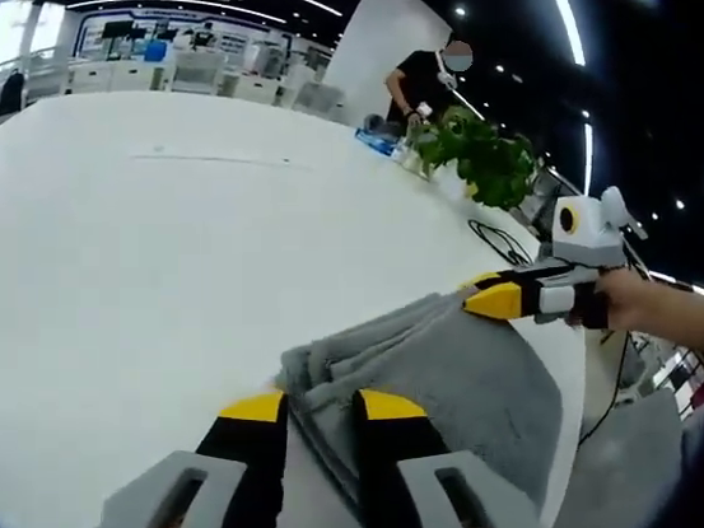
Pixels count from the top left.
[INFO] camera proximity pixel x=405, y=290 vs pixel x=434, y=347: Pixel x=434, y=347.
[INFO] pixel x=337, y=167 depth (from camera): 50 centimeters.
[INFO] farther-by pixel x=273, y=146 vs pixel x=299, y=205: 14 centimeters.
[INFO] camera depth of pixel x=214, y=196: 25 centimeters.
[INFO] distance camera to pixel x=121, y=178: 20 centimeters.
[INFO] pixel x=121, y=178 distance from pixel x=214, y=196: 12 centimeters.
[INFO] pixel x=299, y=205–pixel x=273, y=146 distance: 22 centimeters.
